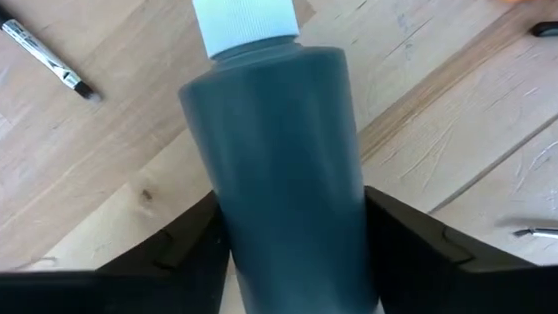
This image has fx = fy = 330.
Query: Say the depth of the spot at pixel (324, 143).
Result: 3.1 in
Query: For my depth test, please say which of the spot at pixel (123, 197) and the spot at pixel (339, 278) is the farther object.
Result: the spot at pixel (123, 197)
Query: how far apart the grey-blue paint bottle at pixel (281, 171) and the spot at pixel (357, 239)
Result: 1.1 in
